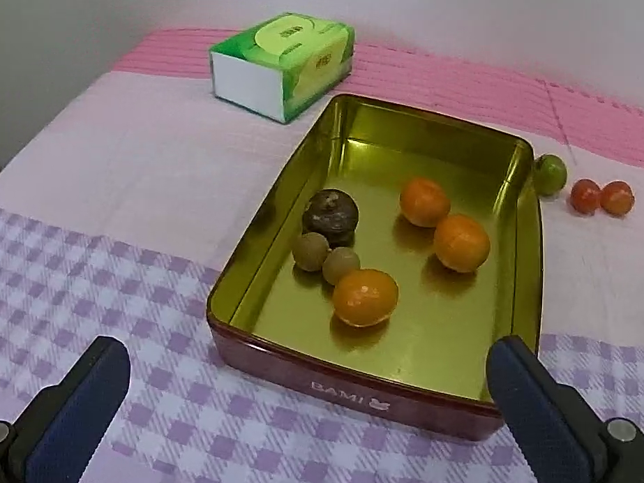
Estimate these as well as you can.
Check whether the width of the dark wrinkled fruit @ 333,211 is under 5 centimeters. Reply YES or NO.

YES.

Need the closer of the dark wrinkled fruit @ 333,211 and the green tissue pack to the camera.

dark wrinkled fruit

the depth at the gold tin tray in cm? Digits only.

24

